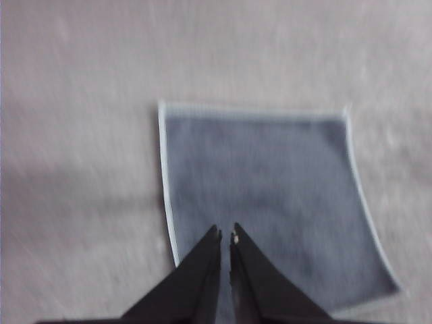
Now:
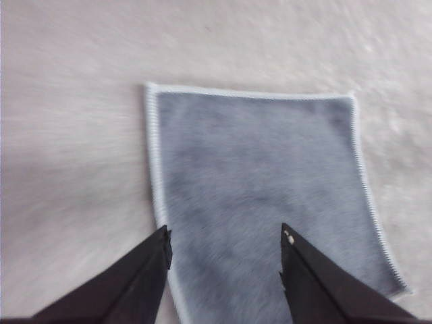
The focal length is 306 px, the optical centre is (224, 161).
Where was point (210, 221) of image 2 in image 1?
[212, 222]
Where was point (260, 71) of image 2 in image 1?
[259, 91]
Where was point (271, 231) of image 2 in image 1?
[268, 234]
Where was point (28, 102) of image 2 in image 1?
[57, 118]
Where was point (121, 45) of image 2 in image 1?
[137, 70]
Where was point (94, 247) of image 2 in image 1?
[110, 242]
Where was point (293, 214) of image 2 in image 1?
[289, 219]
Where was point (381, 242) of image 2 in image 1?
[376, 247]
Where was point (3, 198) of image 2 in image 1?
[35, 198]
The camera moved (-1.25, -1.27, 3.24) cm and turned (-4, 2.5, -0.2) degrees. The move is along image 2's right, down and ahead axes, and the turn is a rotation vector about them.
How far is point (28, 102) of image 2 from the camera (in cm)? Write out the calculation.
Same point in image 1: (57, 118)
Lens distortion: small
With the camera's turn undone = (57, 118) rotated by (4, -2.5, 0.2) degrees = (37, 94)
Disparity in x = 37 - 28 = 9 px, too small to triangulate
Estimated depth ~ 22.4 cm
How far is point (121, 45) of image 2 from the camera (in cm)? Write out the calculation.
Same point in image 1: (137, 70)
Lens distortion: small
With the camera's turn undone = (137, 70) rotated by (4, -2.5, 0.2) degrees = (120, 44)
Disparity in x = 120 - 121 = -1 px, too small to triangulate
Estimated depth ~ 27.4 cm
